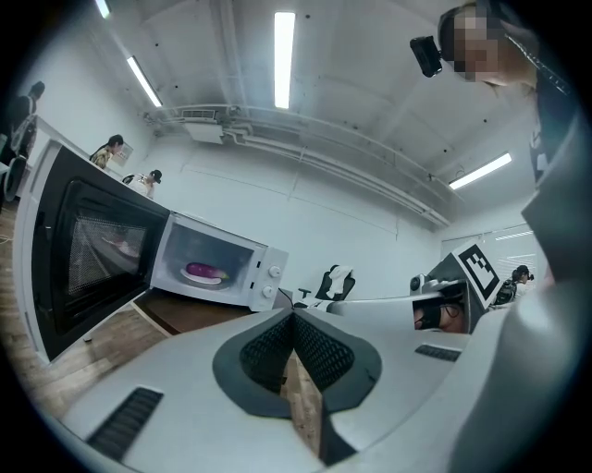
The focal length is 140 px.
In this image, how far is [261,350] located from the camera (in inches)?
2.55

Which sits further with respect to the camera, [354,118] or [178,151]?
[178,151]

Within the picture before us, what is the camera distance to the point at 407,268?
8.300 ft

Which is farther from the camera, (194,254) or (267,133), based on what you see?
(267,133)

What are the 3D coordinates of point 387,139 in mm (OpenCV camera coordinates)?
(1823, -1946, 2152)

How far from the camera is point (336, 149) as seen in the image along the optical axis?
2408 mm

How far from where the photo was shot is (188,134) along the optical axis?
97.42 inches

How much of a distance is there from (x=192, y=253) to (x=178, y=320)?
368 millimetres

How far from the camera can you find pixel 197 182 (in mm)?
2375

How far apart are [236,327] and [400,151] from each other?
3620 millimetres

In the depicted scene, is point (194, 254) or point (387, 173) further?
point (387, 173)

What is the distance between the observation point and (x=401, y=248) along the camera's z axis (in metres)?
2.59

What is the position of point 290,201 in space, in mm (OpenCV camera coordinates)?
(-83, -646, 2490)

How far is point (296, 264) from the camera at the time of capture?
7.580 feet

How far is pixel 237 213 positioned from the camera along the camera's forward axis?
92.87 inches

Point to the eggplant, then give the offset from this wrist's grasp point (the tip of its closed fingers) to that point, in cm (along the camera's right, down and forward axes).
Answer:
(205, 272), offset (-33.1, 7.2, 33.6)

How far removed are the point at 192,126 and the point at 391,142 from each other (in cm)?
399.9

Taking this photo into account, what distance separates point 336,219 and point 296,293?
4.907ft
